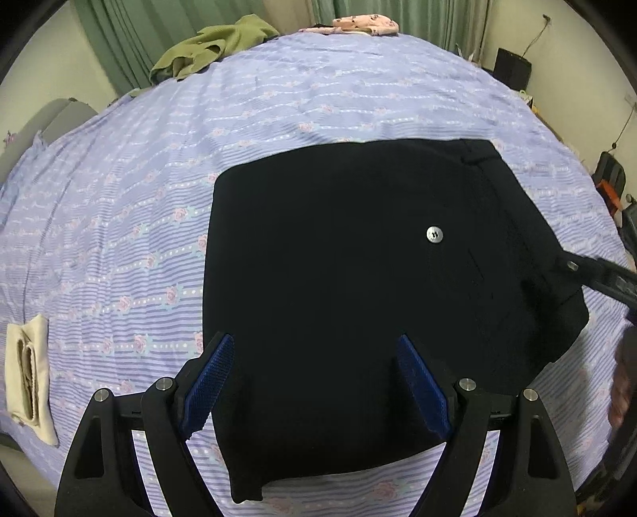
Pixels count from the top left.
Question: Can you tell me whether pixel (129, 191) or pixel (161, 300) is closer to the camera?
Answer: pixel (161, 300)

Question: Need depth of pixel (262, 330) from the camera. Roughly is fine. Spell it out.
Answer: seventeen centimetres

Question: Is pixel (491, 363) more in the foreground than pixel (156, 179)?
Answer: yes

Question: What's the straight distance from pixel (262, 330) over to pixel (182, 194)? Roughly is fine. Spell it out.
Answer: twenty-one centimetres

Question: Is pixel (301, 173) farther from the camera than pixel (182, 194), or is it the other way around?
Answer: pixel (182, 194)

